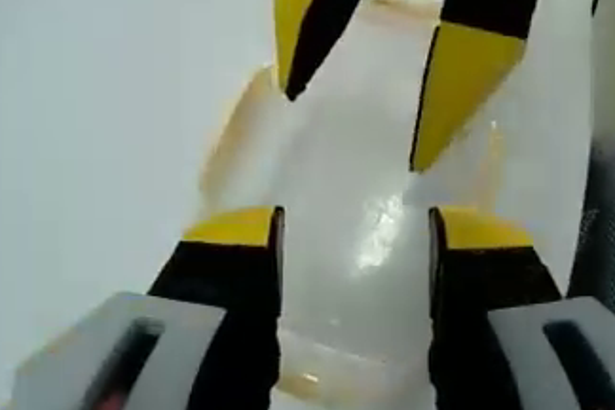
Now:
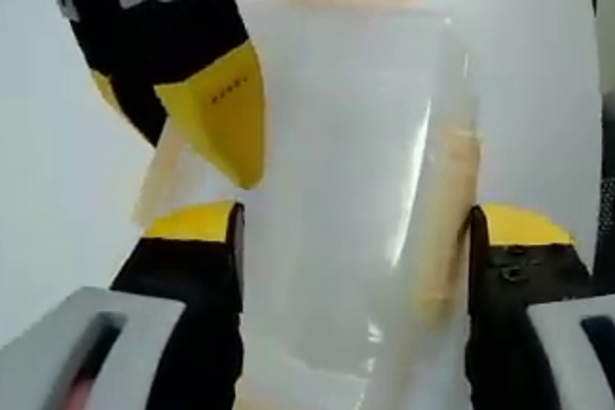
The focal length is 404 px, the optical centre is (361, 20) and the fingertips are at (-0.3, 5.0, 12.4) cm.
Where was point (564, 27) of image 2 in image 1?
[568, 75]
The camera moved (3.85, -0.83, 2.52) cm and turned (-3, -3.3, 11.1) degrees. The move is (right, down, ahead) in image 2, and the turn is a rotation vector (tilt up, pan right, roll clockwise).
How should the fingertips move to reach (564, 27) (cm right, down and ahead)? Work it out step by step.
In image 1: (568, 75)
Lens distortion: too large to triangulate
Estimated depth ≈ 21.3 cm
Right of the camera ≈ 11.8 cm
Down from the camera ≈ 0.4 cm
From the fingertips = (right, down, depth) − fingertips = (11.8, 0.4, 21.3) − (-0.3, 5.0, 12.4) = (12.1, -4.6, 8.9) cm
Is that point where the fingertips would close? no
